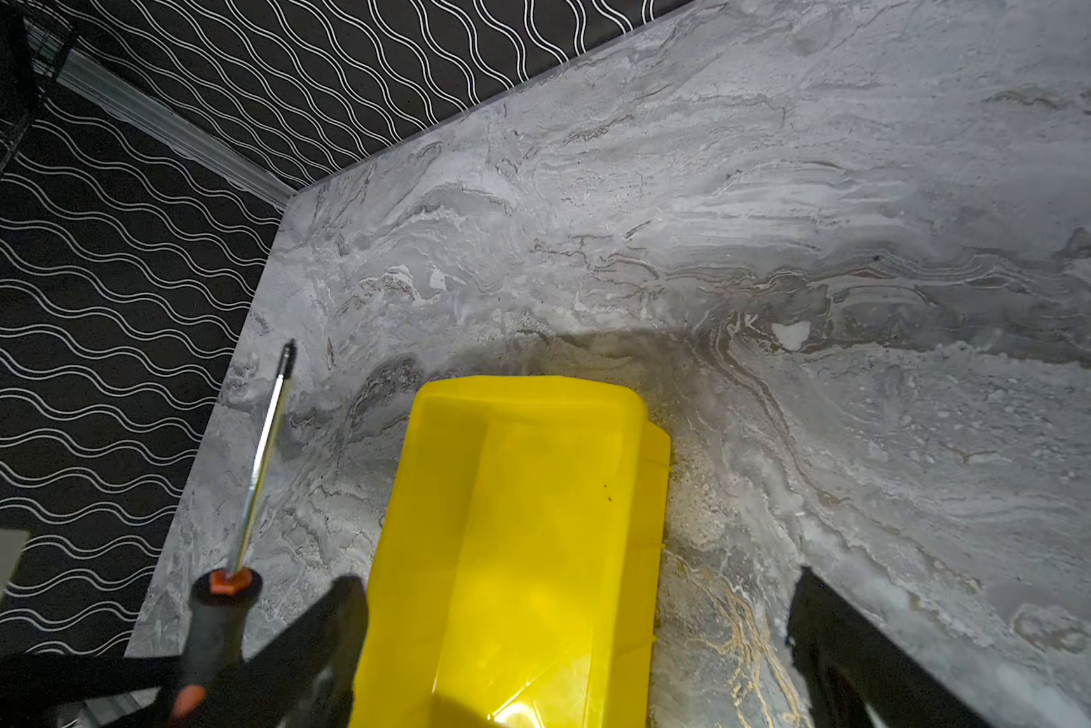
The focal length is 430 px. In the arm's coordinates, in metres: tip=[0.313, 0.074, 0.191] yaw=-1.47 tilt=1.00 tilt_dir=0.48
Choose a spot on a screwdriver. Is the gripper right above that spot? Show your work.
Screwdriver: at (226, 592)
Spot straight below the gripper: (738, 577)
Error right in the image ~ -0.178 m
Error up in the image ~ -0.001 m
Image right, in the arm's axes = (cos(yaw), sin(yaw)) = (cos(-1.47), sin(-1.47)) = (0.101, -0.995)
Image up, in the arm's axes = (-sin(yaw), cos(yaw)) = (0.995, 0.101)
Move = error right * image right + error up * image up = -0.178 * (0.101, -0.995) + (-0.001) * (0.995, 0.101) = (-0.019, 0.177) m
New position = tip + move = (0.313, 0.074) + (-0.019, 0.177) = (0.294, 0.251) m
Distance to move = sqrt((-0.019)**2 + 0.177**2) = 0.178 m
Lined up (within 0.02 m)? 0.178 >= 0.02, so no
